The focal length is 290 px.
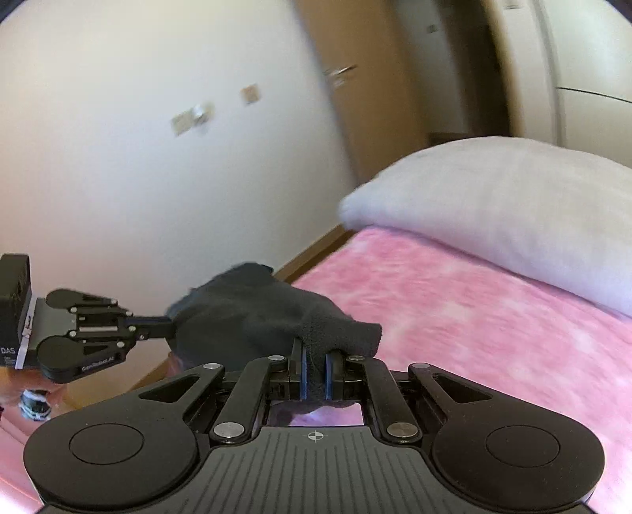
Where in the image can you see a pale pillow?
[514,206]

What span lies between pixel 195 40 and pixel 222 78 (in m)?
0.27

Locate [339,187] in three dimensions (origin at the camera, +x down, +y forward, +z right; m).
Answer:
(-0.581, 1.910, 0.215)

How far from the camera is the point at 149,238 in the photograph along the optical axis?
126.3 centimetres

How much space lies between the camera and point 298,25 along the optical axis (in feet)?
4.18

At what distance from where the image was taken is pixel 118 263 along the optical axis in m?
1.20

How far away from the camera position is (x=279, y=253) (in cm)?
178.0

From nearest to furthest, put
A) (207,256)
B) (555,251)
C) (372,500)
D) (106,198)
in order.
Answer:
(372,500) < (555,251) < (106,198) < (207,256)

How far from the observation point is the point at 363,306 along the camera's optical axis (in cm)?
63.8

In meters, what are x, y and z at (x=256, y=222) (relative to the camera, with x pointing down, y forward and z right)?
(-0.291, 1.613, -0.291)

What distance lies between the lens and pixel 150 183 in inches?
46.40

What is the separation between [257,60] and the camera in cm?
124.8

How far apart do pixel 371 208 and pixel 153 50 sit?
4.124ft

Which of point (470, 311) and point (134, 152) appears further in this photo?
point (134, 152)

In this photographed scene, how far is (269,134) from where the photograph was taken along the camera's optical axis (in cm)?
147.3

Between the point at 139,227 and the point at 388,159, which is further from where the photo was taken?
the point at 388,159

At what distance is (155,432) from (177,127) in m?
1.45

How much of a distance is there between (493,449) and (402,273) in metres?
0.66
